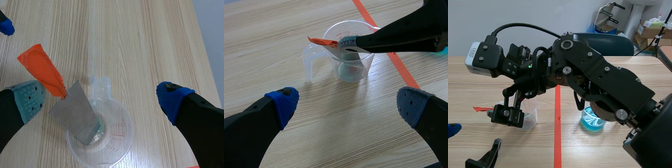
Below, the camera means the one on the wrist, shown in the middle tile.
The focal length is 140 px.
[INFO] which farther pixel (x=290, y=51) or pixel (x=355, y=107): Pixel (x=290, y=51)
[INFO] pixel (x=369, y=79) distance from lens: 28.6cm
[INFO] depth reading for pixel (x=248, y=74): 31.7cm
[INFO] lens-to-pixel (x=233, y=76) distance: 31.7cm
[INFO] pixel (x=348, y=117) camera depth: 25.5cm
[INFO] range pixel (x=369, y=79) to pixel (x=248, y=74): 27.6cm
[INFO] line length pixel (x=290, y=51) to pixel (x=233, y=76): 14.4cm
